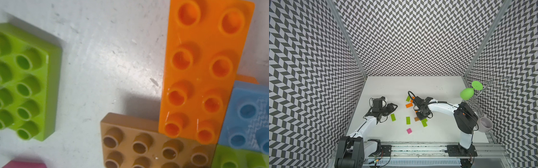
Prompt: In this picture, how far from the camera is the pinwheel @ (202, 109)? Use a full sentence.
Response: From the lens, the pinwheel @ (202, 109) is about 7.3 cm away.

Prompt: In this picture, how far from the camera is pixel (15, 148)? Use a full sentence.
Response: From the lens, pixel (15, 148) is about 15.1 cm away.

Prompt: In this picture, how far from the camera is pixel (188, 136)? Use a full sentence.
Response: From the lens, pixel (188, 136) is about 8.1 cm away.

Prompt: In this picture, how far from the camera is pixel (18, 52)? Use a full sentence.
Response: From the lens, pixel (18, 52) is about 10.3 cm away.

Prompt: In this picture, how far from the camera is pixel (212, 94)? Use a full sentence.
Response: From the lens, pixel (212, 94) is about 6.5 cm away.

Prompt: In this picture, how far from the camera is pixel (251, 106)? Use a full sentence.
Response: From the lens, pixel (251, 106) is about 6.3 cm away.

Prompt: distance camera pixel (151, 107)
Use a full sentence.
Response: In camera coordinates, pixel (151, 107) has a depth of 10.1 cm.

